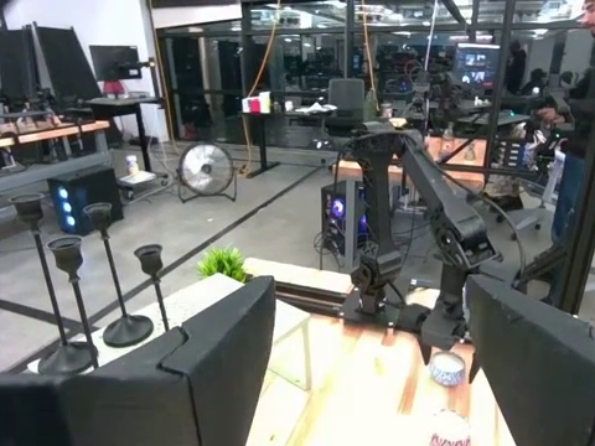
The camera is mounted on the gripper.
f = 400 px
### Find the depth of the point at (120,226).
around 304.5 cm

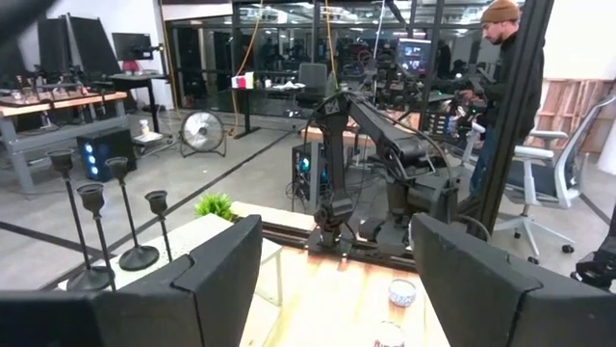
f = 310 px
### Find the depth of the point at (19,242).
around 194.4 cm

